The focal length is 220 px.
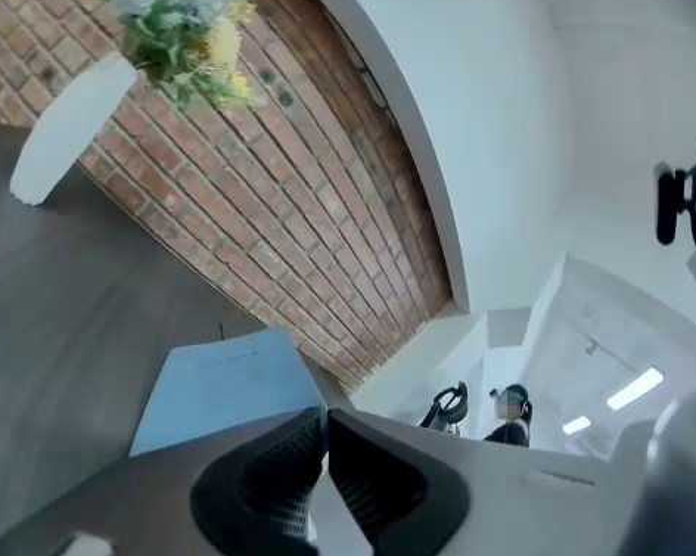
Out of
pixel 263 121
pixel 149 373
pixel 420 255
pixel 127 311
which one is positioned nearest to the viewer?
pixel 149 373

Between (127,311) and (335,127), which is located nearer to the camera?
(127,311)

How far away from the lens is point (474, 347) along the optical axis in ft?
3.500

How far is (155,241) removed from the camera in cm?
38.6

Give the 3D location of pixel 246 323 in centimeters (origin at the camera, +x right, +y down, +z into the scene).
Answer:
(-25.2, 11.2, 51.2)

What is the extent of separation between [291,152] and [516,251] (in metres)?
1.059

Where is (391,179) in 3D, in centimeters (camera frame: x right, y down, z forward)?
(13.7, -30.7, 67.6)

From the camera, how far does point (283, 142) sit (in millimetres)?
483

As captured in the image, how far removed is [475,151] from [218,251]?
2.633ft

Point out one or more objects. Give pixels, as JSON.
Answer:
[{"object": "blue cover", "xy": [223, 388]}]

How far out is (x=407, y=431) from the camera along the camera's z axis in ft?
0.242

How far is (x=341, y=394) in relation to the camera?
737 mm

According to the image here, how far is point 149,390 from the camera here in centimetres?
14.6

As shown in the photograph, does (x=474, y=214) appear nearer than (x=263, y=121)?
No

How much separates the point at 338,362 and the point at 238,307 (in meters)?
0.486

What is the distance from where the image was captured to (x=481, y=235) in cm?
79.9

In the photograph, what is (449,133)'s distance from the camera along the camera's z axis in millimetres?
554

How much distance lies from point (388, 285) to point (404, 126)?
524mm
